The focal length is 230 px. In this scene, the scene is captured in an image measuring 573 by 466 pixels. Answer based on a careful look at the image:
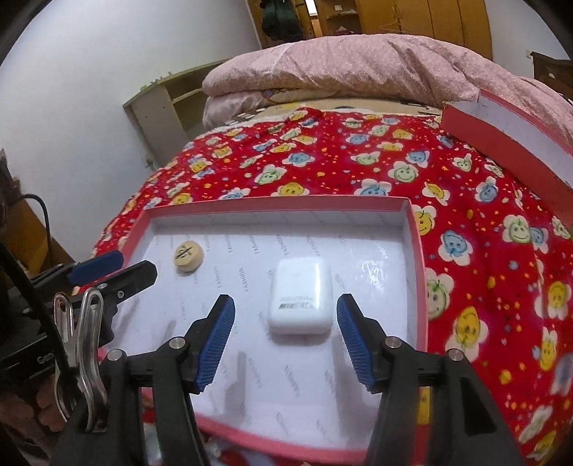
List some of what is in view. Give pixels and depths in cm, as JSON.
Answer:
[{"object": "red blanket", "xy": [359, 166], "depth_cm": 25.1}]

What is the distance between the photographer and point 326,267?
15.0cm

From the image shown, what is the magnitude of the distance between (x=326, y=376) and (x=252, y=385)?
0.052 meters

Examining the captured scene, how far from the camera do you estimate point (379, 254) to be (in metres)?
0.163

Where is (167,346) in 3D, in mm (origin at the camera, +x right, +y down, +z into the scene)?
(-45, 42, 68)

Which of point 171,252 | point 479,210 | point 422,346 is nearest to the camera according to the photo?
point 422,346

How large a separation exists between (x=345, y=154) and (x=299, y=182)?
0.282 feet

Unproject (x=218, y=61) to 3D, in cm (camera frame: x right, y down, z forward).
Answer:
(-50.5, -128.4, 126.1)

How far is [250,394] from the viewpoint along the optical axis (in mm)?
124

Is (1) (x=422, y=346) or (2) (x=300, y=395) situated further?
(2) (x=300, y=395)

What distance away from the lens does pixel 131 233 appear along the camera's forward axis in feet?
0.709

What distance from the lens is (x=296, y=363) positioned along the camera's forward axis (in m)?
0.132

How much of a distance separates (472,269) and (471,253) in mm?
16

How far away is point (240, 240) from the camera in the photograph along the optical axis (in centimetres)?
20.6

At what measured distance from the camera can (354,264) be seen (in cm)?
16.4

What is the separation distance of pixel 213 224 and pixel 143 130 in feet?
4.908

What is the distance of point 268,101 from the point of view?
2.061 ft

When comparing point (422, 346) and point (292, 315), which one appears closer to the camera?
point (422, 346)
